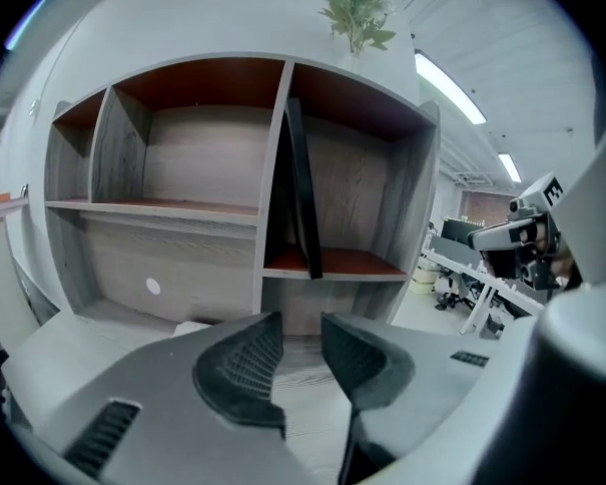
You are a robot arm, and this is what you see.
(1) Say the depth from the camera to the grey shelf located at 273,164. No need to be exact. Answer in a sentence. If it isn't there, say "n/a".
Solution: The grey shelf located at 273,164 sits 159 millimetres from the camera.
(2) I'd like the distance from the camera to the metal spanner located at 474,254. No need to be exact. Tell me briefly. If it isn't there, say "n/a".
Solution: n/a
